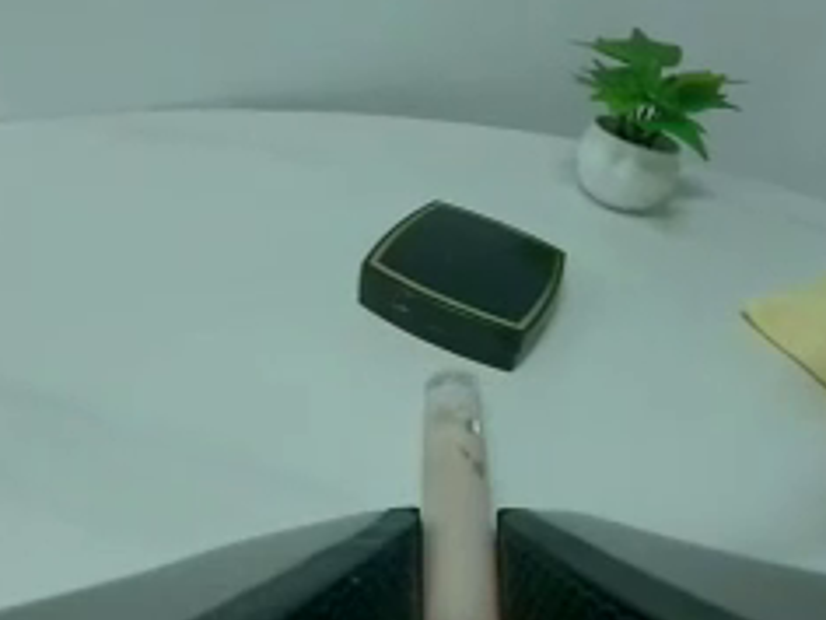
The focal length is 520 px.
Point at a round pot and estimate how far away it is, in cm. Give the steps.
Pixel: (631, 180)
Edges: (578, 157), (674, 187)
Size in the image = √((674 − 578)² + (187 − 157)²) = 101 px
Physical size ≈ 5.9 cm
Distance from the camera = focal length × physical size / size in the image = 520 × 5.9 / 101 = 30.4 cm
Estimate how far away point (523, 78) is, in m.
0.43
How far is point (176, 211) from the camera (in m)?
0.21
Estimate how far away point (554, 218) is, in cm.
28.2
